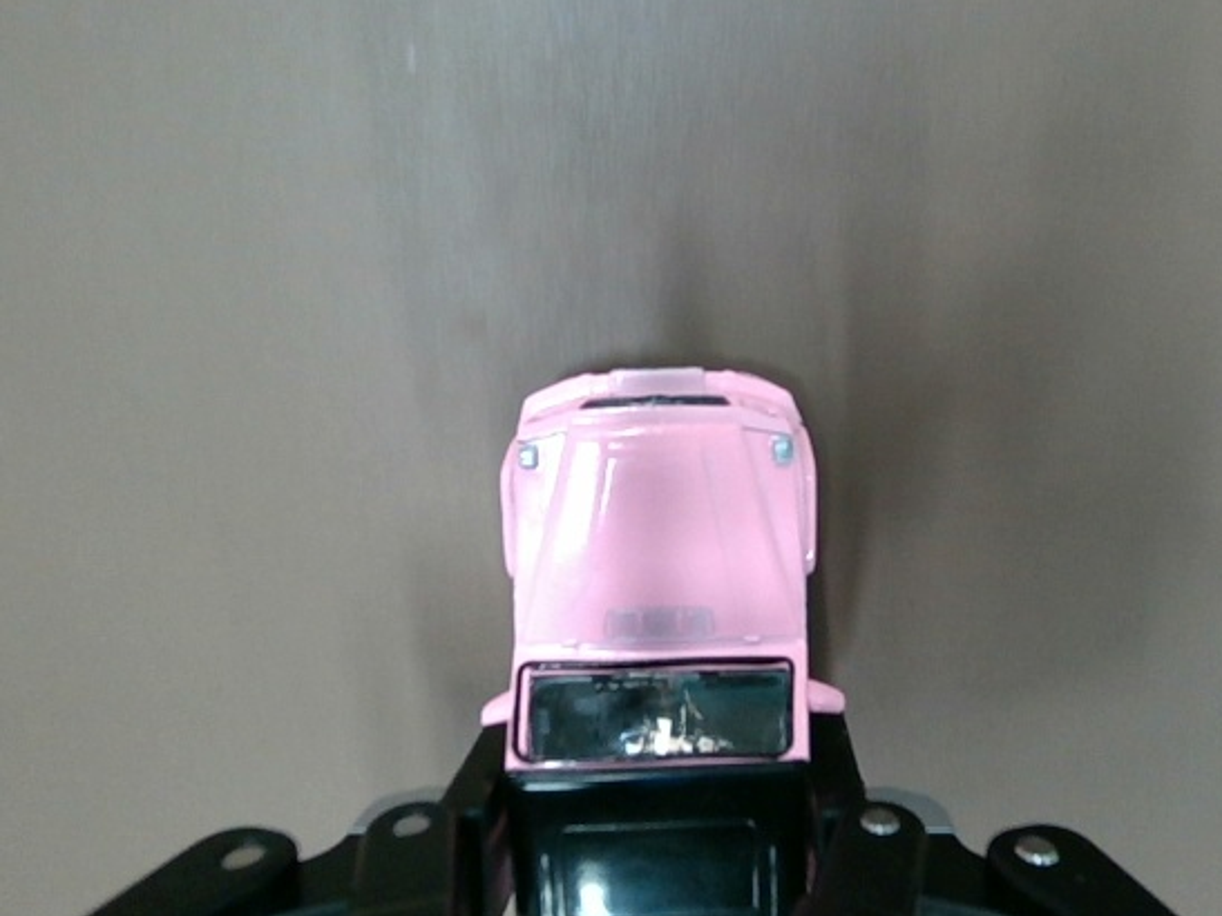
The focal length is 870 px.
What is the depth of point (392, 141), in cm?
14.5
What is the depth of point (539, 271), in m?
0.15
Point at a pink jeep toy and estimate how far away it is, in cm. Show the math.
Location: (657, 485)
Endpoints: (648, 372), (664, 764)
Size in pixels = sqrt((664 - 648)^2 + (764 - 372)^2) = 392 px
True size: about 6.2 cm
Distance from the camera = focal length * true size / size in pixels = 870 * 6.2 / 392 = 13.8 cm
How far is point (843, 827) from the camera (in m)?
0.11
